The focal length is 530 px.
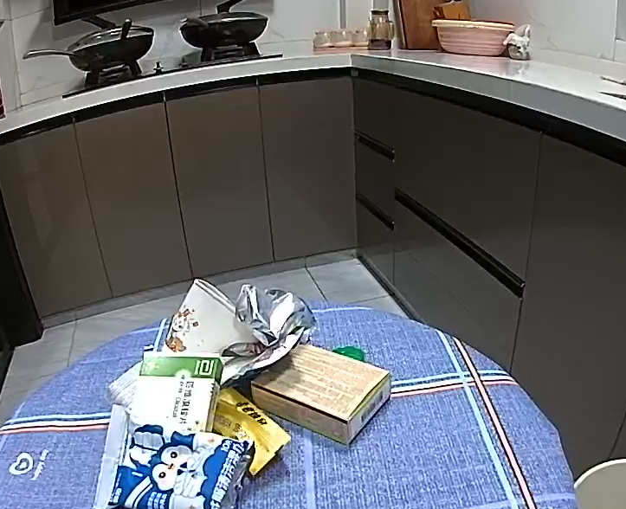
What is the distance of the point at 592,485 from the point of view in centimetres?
50.7

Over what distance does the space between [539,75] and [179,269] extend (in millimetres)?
1403

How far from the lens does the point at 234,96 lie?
1784mm

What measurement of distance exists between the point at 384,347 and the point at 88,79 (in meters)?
1.822

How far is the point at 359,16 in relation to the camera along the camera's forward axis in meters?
2.226

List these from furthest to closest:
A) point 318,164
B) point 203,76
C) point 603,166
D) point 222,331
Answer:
point 318,164, point 203,76, point 603,166, point 222,331

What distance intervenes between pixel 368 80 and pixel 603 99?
3.382 feet

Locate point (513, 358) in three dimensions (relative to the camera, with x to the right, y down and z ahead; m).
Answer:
(0.434, 0.216, 1.086)

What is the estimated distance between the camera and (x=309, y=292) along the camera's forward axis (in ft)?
6.252

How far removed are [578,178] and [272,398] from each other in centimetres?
63.7

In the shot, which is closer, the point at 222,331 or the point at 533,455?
the point at 533,455

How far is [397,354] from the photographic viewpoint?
0.556m

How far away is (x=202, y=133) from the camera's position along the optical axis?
1806 mm

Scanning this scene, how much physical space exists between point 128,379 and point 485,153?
875mm

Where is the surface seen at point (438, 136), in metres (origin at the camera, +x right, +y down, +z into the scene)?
(0.300, -0.304, 1.292)

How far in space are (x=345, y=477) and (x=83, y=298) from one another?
1759mm

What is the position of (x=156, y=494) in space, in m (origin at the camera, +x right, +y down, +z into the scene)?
(-0.126, 0.178, 0.372)

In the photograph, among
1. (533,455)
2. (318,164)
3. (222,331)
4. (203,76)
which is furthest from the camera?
(318,164)

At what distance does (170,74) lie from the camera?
1.698 metres

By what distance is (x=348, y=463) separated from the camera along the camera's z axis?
16.50 inches

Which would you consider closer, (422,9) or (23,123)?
(23,123)

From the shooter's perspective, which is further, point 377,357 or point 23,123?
point 23,123

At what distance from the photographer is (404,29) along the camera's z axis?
1998 millimetres
